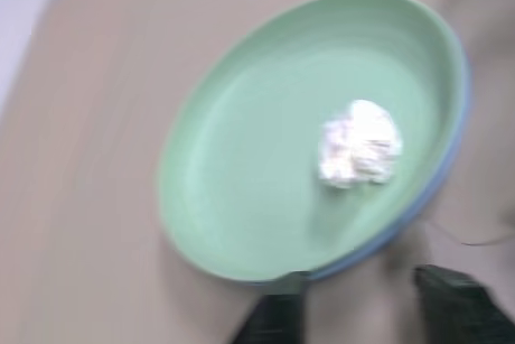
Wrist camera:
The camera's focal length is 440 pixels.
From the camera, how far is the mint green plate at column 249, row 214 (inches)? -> It's 10.4 inches away.
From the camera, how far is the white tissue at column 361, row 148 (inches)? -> It's 8.7 inches away.
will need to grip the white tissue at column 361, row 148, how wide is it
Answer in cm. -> roughly 4.0 centimeters
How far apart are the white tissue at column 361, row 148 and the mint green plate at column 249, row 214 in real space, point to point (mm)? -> Roughly 82 millimeters in a straight line.
